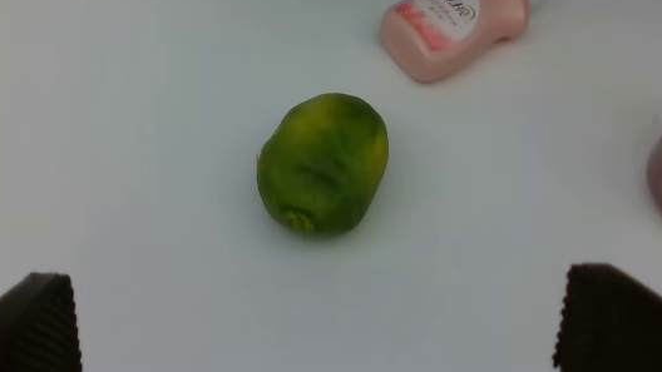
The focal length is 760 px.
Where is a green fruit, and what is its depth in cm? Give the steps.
Pixel: (322, 160)
Edges: (293, 228), (351, 96)
Size in the image = √((351 - 293)² + (228 - 96)²) = 144 px
Physical size ≈ 7.3 cm
Depth = focal length · physical size / size in the image = 760 · 7.3 / 144 = 38.5 cm
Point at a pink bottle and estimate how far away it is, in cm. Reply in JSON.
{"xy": [443, 28], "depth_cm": 43.2}
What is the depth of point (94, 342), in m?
0.348
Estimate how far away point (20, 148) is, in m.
0.409
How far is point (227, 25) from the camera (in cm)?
47.2
